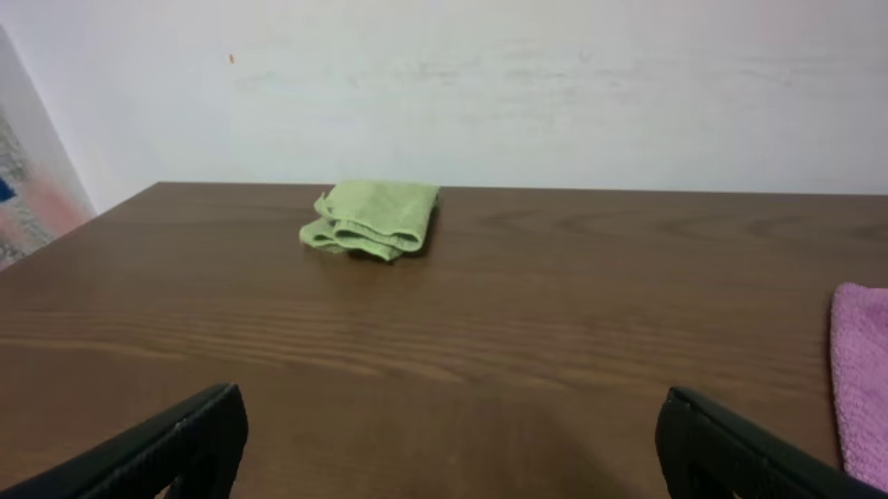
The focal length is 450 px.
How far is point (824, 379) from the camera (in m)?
0.311
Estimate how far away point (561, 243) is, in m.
0.487
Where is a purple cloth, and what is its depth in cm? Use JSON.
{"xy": [858, 302], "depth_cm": 37.5}
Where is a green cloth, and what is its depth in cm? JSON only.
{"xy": [375, 212], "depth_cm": 48.2}
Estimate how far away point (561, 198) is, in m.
0.586
